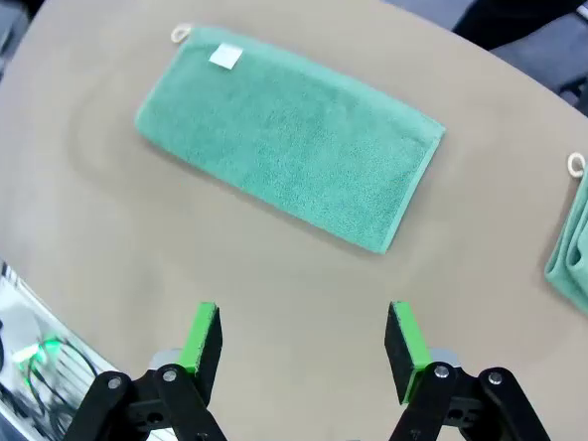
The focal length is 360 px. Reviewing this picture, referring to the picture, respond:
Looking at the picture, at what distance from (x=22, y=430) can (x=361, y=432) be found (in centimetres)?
78.3

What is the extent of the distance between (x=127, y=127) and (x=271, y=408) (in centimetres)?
40.9

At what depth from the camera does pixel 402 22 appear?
15.50 inches

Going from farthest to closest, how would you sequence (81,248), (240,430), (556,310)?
(81,248) → (240,430) → (556,310)

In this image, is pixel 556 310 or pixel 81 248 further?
pixel 81 248

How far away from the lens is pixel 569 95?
1072mm

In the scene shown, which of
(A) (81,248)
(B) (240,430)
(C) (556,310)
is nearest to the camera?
(C) (556,310)

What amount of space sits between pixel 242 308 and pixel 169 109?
10.35 inches

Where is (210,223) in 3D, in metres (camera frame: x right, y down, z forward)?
(-0.099, 0.004, 0.418)

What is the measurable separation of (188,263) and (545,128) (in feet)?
1.56

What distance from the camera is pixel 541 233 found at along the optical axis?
1.170ft

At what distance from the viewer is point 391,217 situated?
0.38 metres

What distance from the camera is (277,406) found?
1.299 ft

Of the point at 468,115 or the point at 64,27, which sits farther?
the point at 64,27

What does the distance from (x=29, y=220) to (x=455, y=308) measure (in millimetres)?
622

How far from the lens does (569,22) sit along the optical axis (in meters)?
1.14

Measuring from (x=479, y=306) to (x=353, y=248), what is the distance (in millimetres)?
162

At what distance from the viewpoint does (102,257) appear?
0.44 meters

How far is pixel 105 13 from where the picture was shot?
46.4cm

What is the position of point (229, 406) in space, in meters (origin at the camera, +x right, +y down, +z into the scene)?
(-0.080, 0.233, 0.405)

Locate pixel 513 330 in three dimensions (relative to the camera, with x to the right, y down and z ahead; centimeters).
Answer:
(25.8, 12.8, 35.6)

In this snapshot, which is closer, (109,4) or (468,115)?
(468,115)

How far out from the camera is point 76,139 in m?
0.46
